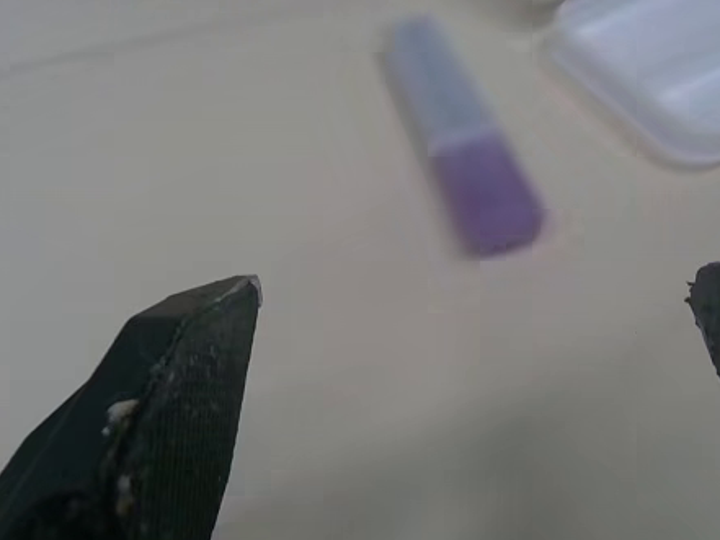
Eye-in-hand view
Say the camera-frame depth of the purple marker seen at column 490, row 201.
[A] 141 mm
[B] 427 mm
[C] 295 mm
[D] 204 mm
D

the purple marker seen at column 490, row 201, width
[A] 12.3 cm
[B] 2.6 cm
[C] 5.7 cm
B

